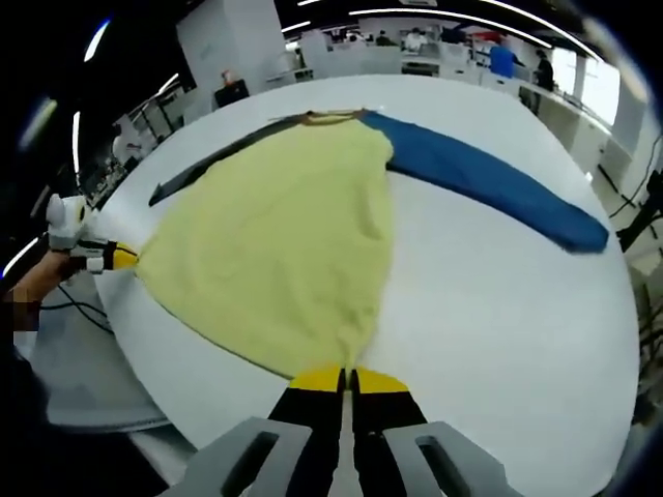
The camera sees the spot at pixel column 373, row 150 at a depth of 25 cm.
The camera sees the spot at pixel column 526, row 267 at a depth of 14 cm.
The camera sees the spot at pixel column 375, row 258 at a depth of 17 cm.
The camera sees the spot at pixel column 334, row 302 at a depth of 15 cm.
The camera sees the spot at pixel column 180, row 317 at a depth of 17 cm.
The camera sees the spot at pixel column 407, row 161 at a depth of 23 cm.
